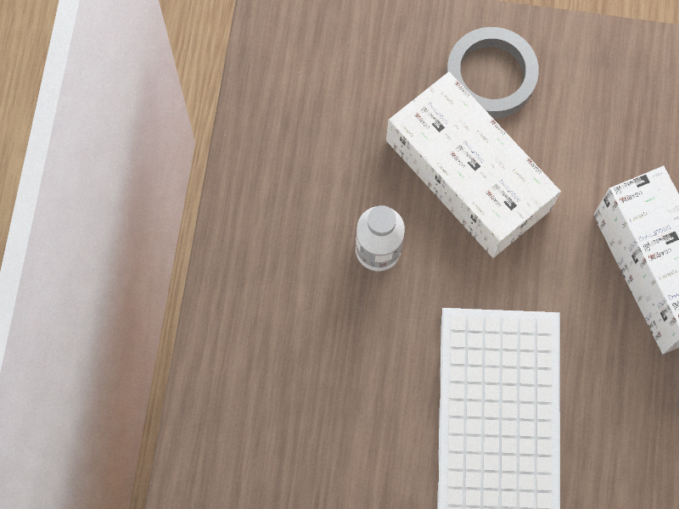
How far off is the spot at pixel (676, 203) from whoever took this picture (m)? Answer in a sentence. It's 1.51 m away.
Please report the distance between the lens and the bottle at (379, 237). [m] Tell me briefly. Around 1.49 m.
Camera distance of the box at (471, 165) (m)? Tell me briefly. Around 1.55 m.
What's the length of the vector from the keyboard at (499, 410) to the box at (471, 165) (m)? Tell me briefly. Straight line: 0.27 m.
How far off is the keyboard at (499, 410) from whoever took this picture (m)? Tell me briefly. Roughly 1.53 m.
